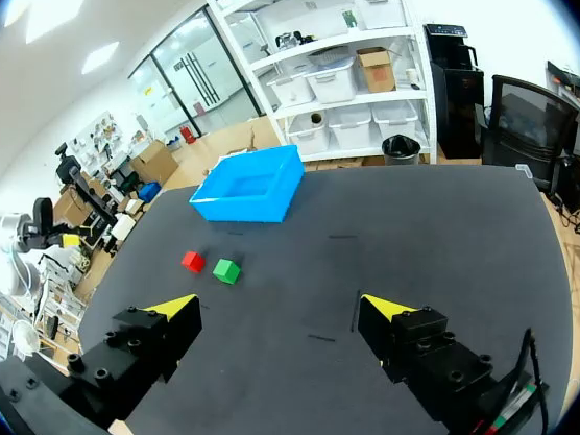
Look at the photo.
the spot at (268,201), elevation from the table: 57 mm
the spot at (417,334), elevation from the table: 181 mm
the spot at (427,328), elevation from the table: 179 mm
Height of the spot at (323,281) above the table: 0 mm
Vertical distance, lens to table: 274 mm
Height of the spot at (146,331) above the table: 222 mm
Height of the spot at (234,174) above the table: 19 mm
